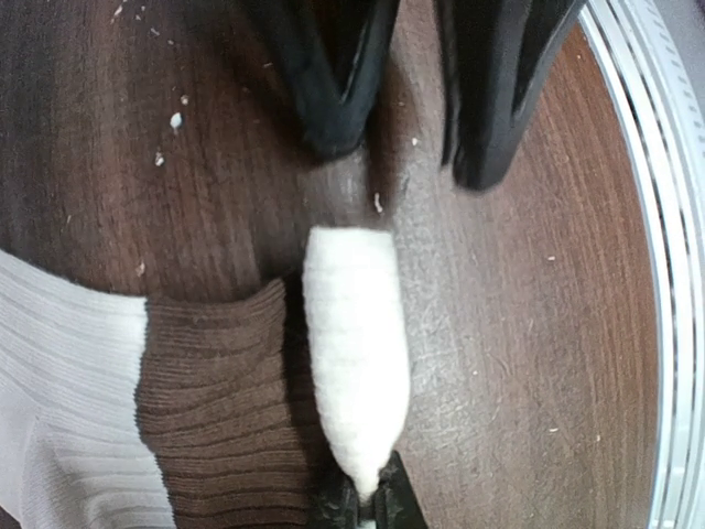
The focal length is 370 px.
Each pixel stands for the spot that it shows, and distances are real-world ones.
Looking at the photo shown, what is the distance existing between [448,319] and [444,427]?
3.4 cm

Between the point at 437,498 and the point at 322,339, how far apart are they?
73 mm

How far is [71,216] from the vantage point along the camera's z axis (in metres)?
0.08

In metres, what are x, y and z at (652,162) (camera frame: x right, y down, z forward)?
(0.153, -0.059, 0.148)

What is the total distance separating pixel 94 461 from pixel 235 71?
0.12m

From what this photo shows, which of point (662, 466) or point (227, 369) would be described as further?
point (662, 466)

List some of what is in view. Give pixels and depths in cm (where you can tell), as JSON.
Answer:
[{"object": "brown ribbed band", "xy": [210, 397]}, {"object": "metal rail", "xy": [650, 220], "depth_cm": 14.4}]

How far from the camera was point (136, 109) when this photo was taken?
0.08 metres

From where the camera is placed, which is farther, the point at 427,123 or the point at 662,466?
the point at 662,466

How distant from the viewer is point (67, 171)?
0.08m

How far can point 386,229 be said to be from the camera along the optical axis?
103 mm

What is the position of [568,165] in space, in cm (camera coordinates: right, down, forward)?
(8.1, -4.3, 12.7)

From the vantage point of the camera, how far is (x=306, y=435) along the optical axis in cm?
9.4

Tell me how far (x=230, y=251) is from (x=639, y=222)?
173mm

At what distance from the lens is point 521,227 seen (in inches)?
4.61

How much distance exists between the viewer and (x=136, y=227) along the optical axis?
0.08 metres

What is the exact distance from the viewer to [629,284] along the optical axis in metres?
0.14

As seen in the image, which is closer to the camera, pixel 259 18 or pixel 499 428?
pixel 259 18
